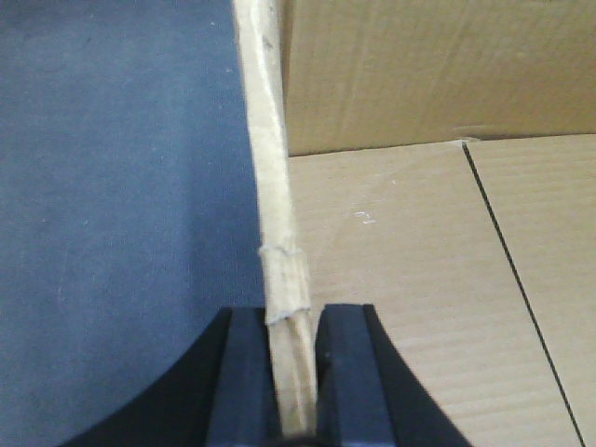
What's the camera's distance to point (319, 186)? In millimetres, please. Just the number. 326
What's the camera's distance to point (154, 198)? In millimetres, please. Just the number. 507
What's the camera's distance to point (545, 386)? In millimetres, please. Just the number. 264
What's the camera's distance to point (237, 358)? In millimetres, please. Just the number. 84
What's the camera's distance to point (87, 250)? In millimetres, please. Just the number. 472
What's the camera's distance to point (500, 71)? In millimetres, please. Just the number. 276
